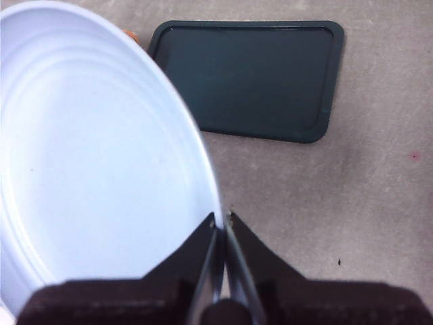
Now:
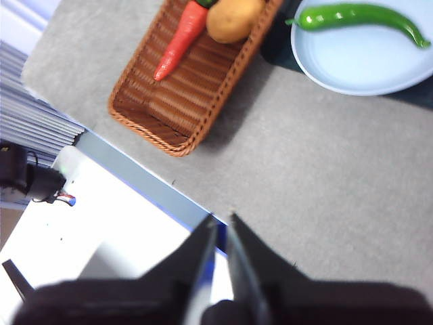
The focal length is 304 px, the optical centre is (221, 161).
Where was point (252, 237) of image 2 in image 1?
on the gripper
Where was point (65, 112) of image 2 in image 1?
out of view
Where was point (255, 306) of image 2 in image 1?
on the gripper
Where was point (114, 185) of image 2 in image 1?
out of view
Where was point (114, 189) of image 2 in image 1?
out of view
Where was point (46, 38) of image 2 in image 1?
out of view
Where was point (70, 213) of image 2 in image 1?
out of view
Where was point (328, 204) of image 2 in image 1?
hidden
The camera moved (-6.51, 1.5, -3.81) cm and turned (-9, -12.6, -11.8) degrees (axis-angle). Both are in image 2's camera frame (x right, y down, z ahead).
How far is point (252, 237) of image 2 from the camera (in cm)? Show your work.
In image 1: it moves with the camera, so can't triangulate
Estimated depth ≈ 10.5 cm
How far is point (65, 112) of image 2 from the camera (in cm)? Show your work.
In image 1: out of view, so can't triangulate
Estimated depth ≈ 62.8 cm
